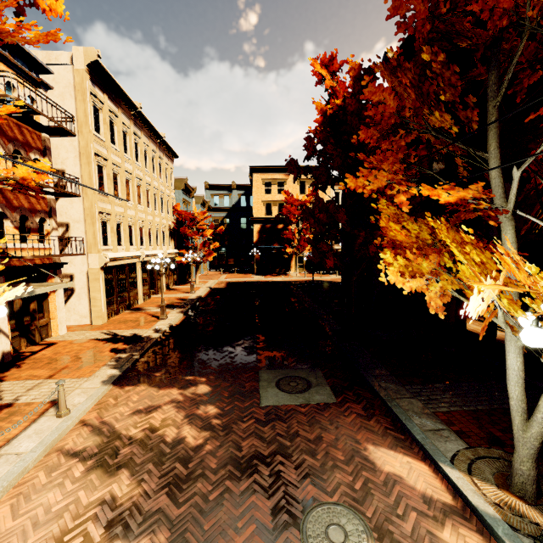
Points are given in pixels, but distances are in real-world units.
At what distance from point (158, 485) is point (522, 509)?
586 cm

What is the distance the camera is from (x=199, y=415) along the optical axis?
22.3 ft

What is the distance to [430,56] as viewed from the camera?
3729mm

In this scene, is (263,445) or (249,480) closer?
(249,480)

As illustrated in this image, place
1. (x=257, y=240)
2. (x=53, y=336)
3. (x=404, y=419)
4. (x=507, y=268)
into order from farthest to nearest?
(x=257, y=240)
(x=53, y=336)
(x=404, y=419)
(x=507, y=268)

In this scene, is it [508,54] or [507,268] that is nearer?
[507,268]

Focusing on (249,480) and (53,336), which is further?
(53,336)

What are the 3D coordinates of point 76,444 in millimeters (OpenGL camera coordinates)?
(-4191, -3716, -5844)

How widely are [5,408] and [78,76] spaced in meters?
14.7

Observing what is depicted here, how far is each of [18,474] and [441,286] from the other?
816 centimetres

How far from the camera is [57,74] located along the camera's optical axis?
13281mm

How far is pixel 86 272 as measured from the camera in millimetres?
14258

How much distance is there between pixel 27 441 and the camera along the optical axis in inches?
226

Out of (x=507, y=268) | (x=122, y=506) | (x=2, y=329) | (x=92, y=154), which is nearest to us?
(x=507, y=268)

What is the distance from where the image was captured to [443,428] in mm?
5973

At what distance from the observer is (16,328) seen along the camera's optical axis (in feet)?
35.3

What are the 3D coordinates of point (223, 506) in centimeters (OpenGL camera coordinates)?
(-78, -381, -441)

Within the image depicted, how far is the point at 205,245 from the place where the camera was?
97.1 ft

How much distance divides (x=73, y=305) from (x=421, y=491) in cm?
1639

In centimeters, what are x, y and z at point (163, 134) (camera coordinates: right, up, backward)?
(-923, 1169, -2316)

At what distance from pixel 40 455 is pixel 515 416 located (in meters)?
8.75

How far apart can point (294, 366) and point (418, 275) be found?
603 centimetres

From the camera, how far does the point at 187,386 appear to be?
26.9ft
